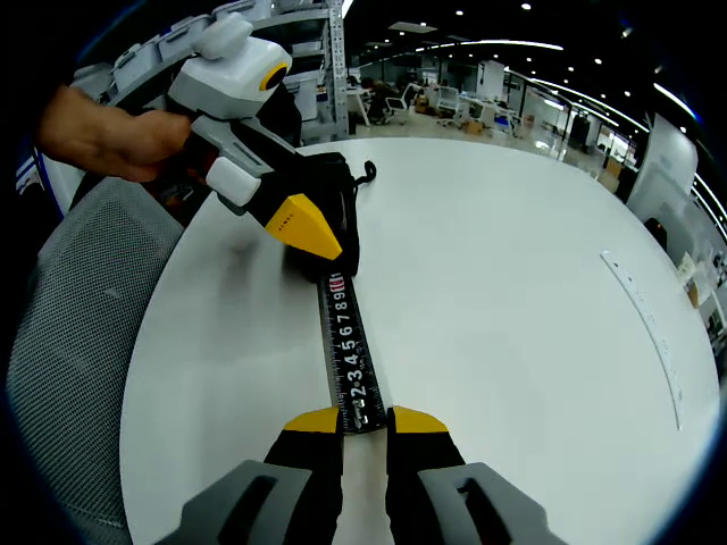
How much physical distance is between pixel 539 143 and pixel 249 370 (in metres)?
5.325

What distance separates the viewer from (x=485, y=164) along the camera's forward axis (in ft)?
1.258

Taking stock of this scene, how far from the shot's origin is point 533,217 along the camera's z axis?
0.855 feet

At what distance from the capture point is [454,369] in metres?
0.140

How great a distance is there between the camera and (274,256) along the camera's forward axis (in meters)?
0.214

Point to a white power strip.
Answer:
[652, 326]

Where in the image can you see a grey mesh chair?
(80, 328)

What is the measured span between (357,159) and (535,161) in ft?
1.635

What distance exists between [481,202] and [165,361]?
384 millimetres

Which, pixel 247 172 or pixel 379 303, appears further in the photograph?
pixel 379 303

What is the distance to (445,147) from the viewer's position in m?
0.442

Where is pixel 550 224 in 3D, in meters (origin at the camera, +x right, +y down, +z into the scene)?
(0.256, -0.092, 0.253)

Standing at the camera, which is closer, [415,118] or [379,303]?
[379,303]

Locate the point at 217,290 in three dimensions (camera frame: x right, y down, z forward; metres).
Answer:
(-0.135, 0.000, 0.189)

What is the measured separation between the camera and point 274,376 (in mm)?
140

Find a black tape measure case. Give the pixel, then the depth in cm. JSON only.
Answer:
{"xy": [328, 211], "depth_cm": 16.1}

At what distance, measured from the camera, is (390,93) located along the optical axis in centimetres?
284.9

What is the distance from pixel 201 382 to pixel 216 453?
53mm

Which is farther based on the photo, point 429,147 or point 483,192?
point 429,147

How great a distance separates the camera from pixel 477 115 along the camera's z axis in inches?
122.57
